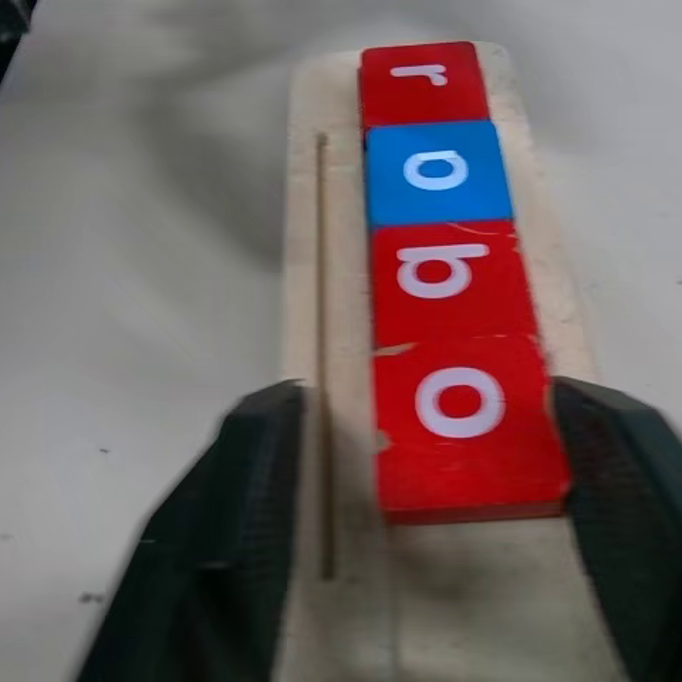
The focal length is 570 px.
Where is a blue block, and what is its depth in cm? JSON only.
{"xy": [461, 185], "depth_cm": 12.4}
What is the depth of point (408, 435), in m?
0.10
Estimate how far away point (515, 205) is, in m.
0.13
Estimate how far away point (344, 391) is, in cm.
11.1
